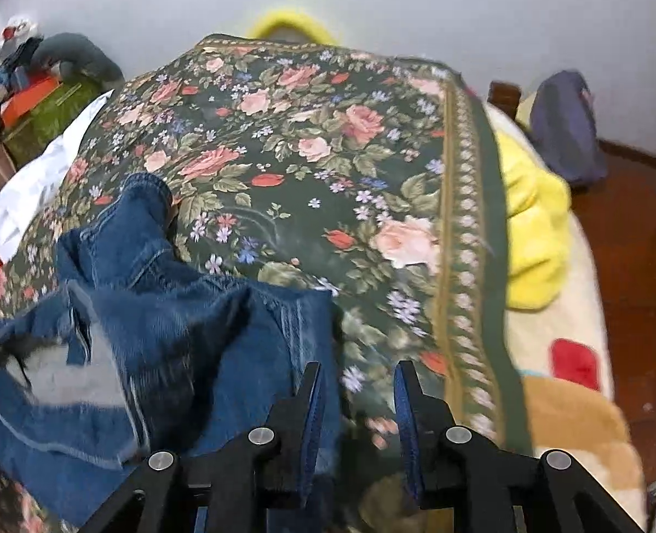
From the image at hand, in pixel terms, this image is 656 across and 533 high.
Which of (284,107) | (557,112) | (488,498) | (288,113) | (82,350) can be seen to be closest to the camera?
(488,498)

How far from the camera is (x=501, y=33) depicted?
0.928 m

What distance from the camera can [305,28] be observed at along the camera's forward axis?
107.1 centimetres

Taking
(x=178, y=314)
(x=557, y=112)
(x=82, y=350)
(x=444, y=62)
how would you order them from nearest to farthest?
(x=178, y=314) < (x=82, y=350) < (x=557, y=112) < (x=444, y=62)

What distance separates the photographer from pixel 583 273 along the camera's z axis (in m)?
0.310

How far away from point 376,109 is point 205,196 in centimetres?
22.5

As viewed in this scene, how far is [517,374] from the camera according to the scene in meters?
0.199

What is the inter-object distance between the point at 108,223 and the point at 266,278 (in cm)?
16.3

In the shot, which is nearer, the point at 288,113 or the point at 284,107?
the point at 288,113

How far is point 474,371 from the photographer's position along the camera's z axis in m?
0.196

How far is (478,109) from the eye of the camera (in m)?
0.395

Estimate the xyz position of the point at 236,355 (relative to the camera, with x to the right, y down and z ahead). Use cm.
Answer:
(-5.1, 4.8, 17.6)

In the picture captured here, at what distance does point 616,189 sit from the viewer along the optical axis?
40.09 inches

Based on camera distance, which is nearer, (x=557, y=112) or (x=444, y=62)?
(x=557, y=112)

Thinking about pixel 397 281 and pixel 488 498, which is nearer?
pixel 488 498

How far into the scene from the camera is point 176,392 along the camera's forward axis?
5.52 inches

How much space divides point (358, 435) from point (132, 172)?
1.633ft

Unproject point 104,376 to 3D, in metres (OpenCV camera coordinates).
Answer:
(-0.174, 0.080, 0.206)

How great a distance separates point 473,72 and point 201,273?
1.352m

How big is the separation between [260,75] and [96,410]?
538mm

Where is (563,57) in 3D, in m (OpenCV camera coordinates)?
(0.915, -0.871, 0.908)

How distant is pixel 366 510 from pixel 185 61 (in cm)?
73.1

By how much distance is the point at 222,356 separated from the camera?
0.174 m
